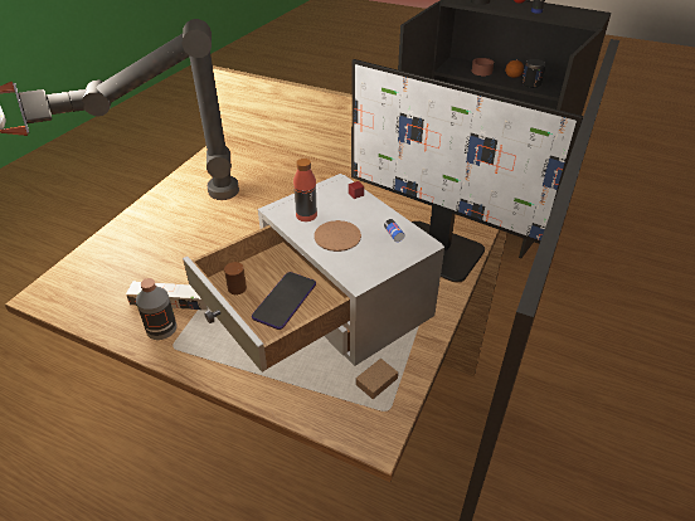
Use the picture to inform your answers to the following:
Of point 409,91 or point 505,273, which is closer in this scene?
point 409,91

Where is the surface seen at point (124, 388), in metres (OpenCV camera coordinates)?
(-0.831, 0.475, 2.156)

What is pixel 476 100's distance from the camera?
1215mm

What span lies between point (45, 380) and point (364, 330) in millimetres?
1562

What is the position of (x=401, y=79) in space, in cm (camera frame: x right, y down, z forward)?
(11.9, -40.3, 128.6)

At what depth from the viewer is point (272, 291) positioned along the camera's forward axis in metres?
1.242

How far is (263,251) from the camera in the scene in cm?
135.3

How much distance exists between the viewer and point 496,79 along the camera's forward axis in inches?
104.27

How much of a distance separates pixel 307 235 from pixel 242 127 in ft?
2.754

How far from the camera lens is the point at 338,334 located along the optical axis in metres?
1.220

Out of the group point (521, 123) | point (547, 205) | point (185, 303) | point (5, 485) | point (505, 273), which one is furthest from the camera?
point (505, 273)

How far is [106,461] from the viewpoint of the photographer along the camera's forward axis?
1938 mm

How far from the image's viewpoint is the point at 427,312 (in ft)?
4.358

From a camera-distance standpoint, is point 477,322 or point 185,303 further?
point 477,322

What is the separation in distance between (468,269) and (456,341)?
72.0 centimetres

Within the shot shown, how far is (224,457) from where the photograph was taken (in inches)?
76.79

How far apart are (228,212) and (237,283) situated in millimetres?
489
